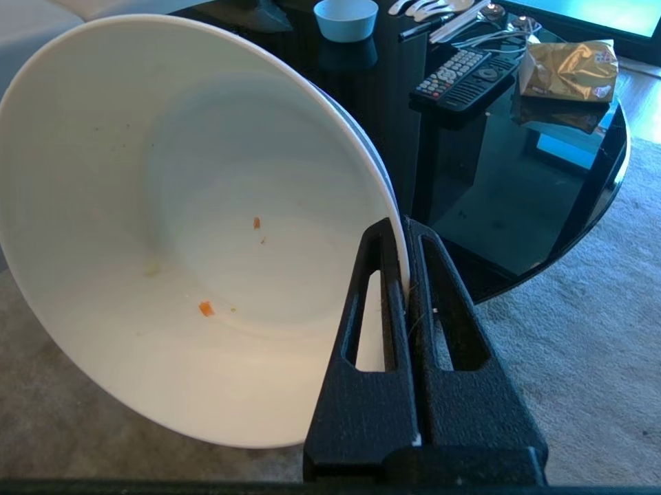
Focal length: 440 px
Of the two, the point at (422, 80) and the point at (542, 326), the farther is the point at (542, 326).
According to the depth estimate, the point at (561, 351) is 87.2 centimetres from the camera.
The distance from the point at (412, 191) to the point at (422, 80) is 27.5 centimetres.
